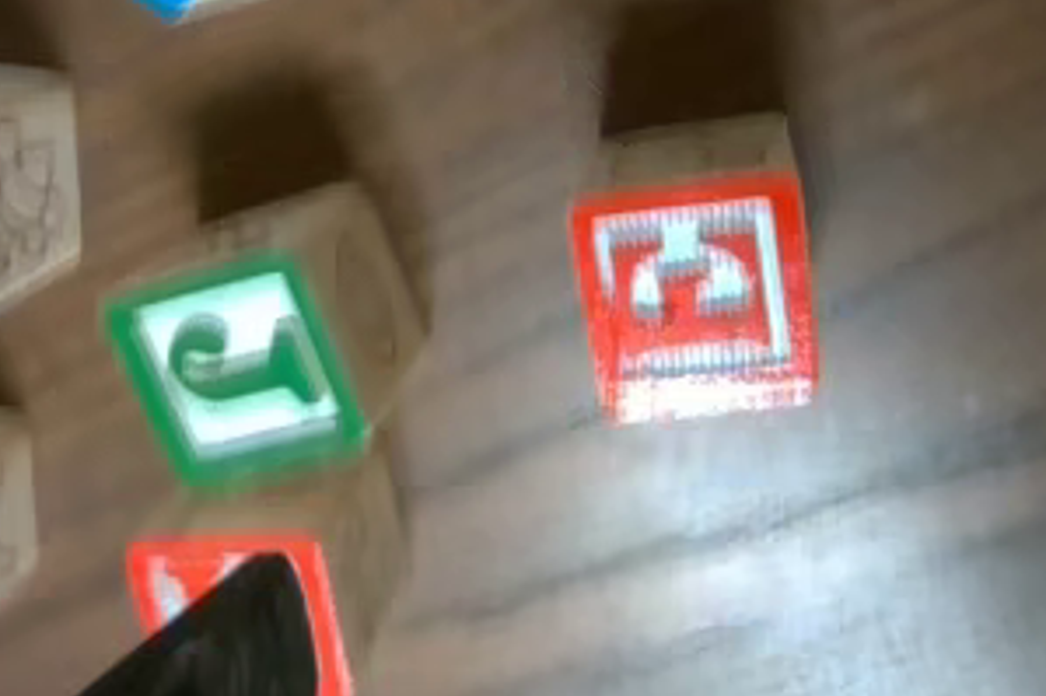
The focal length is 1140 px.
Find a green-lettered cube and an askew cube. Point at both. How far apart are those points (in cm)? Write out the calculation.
Green-lettered cube: pixel (271, 330), depth ≈ 15.1 cm
Askew cube: pixel (690, 253), depth ≈ 14.3 cm
Gap in the image plane ≈ 5.7 cm
Depth gap = 15.1 - 14.3 = 0.8 cm
Total distance = √(gap in the image plane² + depth gap²) = √(5.7² + 0.8²) = 5.8 cm
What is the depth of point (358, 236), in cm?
16.7
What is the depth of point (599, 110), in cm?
17.0
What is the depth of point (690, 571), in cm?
19.2
